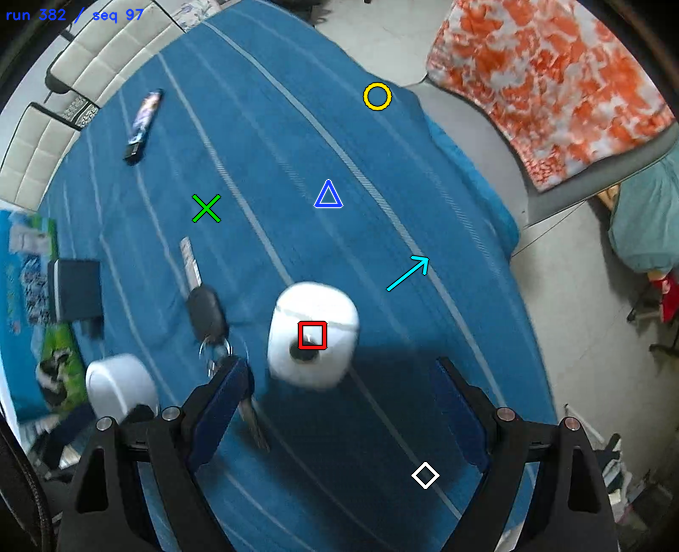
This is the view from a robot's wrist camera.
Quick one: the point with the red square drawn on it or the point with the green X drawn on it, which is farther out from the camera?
the point with the green X drawn on it
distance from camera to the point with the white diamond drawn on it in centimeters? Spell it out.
fifteen centimetres
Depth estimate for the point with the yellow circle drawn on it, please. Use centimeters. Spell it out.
fifteen centimetres
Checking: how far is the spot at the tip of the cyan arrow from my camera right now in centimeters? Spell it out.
fifteen centimetres
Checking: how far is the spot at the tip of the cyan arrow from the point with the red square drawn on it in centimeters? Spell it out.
eight centimetres
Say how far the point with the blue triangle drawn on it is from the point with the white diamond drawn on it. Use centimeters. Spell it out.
twenty-one centimetres
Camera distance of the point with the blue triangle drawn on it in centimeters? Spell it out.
fifteen centimetres
